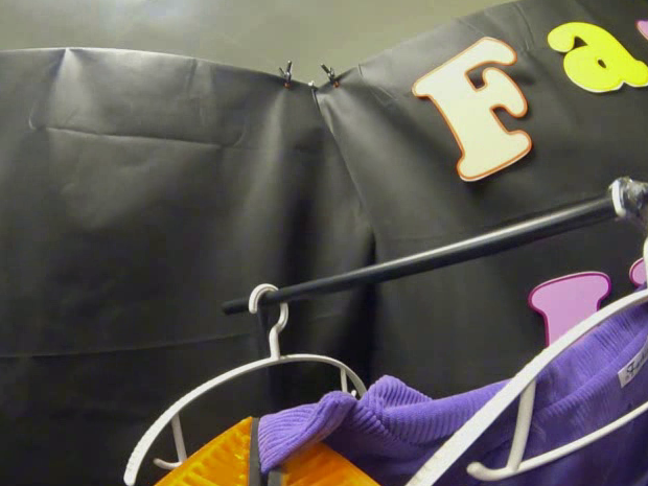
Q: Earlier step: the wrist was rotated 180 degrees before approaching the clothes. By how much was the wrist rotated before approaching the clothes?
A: The wrist was rotated 180 degrees.
Q: Need depth of the spot at (70,423) from the camera. Report lengths in metres. Just the number.
A: 0.239
Q: Give me the range from the camera to the black rail seen at (486,243). Report lengths in metres. Just the number.
A: 0.220
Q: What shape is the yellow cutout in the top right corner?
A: A lowercase letter a
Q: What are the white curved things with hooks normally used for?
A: They are normally used for hanging up clothes.
Q: Give me the range from the camera to the spot at (383,179). Report lengths in metres. Just the number.
A: 0.718
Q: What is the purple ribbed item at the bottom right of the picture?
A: It is a piece of clothing made of ribbed fabric.
